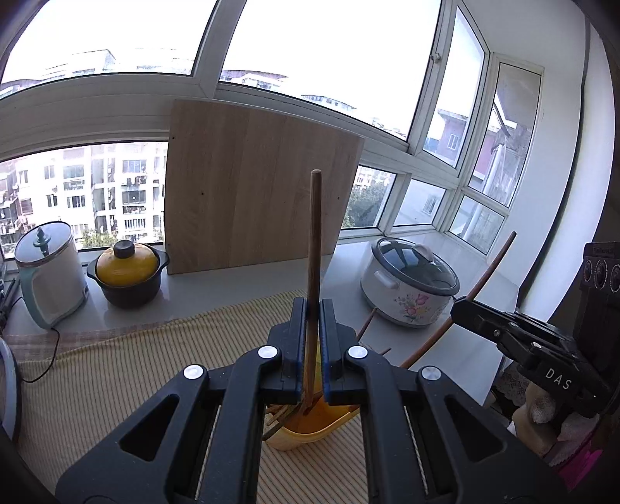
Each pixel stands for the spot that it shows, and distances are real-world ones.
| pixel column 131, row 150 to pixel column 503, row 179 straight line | 194.0 cm |
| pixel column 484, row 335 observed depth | 12.0 cm |
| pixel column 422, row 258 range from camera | 58.7 cm |
